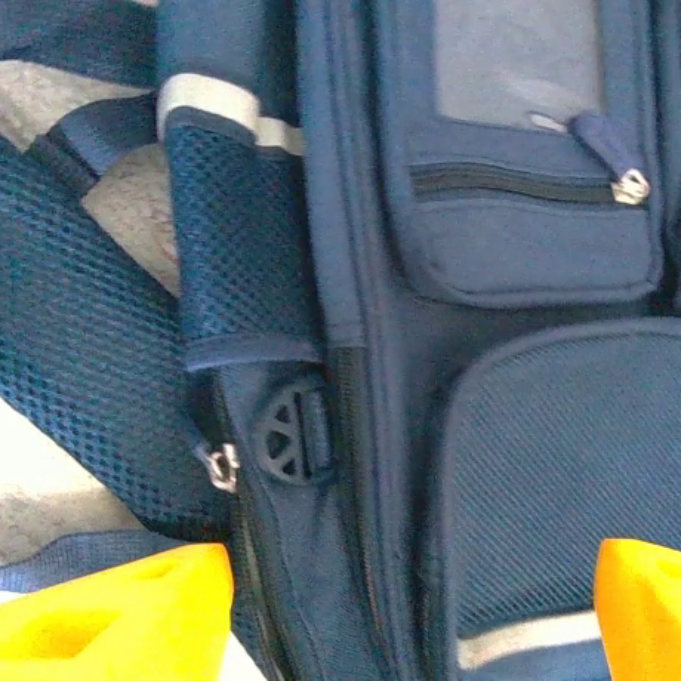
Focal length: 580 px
Input: Would the navy strap @ (94, 37) be cut away before the middle if you cropped the photo bit by bit from its left side?
Output: yes
Input: To centre the backpack @ (495, 366) by trimming the frame, which side should I trim, right or left?
Output: left
